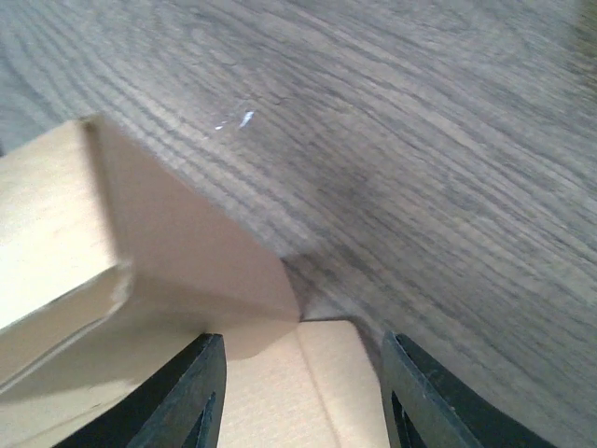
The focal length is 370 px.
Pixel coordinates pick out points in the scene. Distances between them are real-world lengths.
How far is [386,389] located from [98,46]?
0.967 feet

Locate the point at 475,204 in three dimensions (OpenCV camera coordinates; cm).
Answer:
(8.4, -0.9, 17.0)

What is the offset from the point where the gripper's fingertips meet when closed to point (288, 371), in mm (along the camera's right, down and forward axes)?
(-5, 34, 73)

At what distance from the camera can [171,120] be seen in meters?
0.23

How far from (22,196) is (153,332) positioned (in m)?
0.04

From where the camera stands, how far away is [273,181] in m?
0.20

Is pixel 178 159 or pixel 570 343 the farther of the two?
pixel 178 159

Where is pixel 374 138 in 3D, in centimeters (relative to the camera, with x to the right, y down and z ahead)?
(4.1, -4.5, 19.2)

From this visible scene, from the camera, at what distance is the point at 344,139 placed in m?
0.20

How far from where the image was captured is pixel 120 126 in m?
0.23

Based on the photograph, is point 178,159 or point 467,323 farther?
point 178,159

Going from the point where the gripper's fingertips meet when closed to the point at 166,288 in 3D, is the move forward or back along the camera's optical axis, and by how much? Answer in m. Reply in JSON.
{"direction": "back", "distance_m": 0.029}

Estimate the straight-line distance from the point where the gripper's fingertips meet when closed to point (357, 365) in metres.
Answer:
0.08

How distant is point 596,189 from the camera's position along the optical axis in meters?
0.16

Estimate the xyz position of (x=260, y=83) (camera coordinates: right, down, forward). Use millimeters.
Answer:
(-22, -85, 219)

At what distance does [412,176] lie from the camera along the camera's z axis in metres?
0.18

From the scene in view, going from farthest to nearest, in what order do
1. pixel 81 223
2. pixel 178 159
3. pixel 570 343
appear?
pixel 178 159 > pixel 570 343 > pixel 81 223

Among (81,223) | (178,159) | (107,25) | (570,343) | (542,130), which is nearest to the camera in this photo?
(81,223)

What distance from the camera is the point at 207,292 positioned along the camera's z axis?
81 mm

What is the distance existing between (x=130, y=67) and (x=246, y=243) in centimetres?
19.1

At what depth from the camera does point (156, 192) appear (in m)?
0.07

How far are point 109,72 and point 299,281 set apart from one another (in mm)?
202

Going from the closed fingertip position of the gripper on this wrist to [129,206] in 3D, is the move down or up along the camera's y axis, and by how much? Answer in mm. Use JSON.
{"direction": "up", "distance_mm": 37}

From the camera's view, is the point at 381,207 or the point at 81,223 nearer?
the point at 81,223

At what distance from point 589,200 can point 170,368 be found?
18.2 centimetres

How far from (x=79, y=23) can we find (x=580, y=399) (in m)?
0.38

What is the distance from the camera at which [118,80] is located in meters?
0.25
